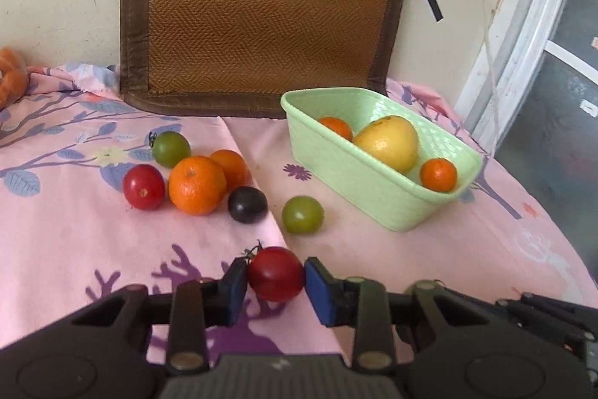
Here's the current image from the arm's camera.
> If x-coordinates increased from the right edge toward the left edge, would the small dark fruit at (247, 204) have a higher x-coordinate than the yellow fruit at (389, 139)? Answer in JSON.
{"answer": "yes"}
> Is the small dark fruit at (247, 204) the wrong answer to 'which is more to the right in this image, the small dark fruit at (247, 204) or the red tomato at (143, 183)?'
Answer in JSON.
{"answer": "no"}
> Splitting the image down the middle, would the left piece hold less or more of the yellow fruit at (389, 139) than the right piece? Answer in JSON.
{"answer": "less"}
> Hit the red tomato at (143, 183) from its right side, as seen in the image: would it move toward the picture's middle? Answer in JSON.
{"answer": "no"}
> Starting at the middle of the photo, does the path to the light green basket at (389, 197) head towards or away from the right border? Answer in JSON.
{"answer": "towards"}
